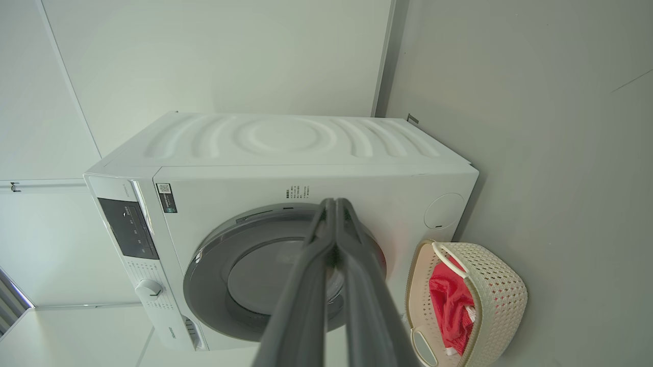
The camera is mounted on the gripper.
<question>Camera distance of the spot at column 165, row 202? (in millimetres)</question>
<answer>400 mm</answer>
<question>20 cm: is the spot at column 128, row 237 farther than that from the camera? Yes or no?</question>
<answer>yes</answer>
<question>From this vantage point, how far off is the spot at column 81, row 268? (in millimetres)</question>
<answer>1064 mm</answer>
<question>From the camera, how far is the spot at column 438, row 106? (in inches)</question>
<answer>26.4 in</answer>
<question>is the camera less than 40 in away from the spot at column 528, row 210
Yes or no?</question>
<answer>yes</answer>
